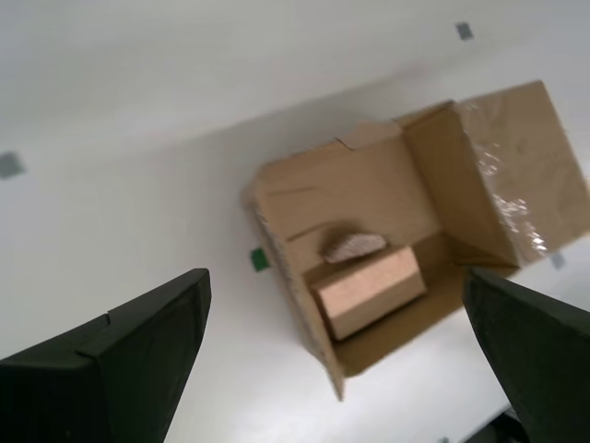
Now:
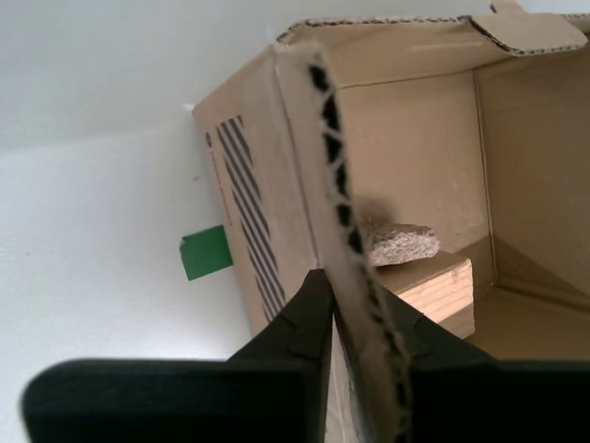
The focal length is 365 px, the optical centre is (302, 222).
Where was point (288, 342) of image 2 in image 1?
on the gripper
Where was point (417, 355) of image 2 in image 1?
on the gripper
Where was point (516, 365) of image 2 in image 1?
on the gripper
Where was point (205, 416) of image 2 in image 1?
on the gripper
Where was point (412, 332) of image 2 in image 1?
on the gripper
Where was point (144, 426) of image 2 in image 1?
on the gripper
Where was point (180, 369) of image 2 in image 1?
on the gripper
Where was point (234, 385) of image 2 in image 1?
on the gripper
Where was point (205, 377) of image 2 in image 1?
on the gripper
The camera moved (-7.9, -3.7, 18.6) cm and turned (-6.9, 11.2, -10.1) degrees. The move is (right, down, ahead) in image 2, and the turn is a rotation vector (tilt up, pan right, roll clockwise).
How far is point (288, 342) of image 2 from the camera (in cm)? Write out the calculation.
In image 1: it moves with the camera, so can't triangulate
Depth: about 6.2 cm
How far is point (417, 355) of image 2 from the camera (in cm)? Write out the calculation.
In image 1: it moves with the camera, so can't triangulate
Depth: about 5.9 cm
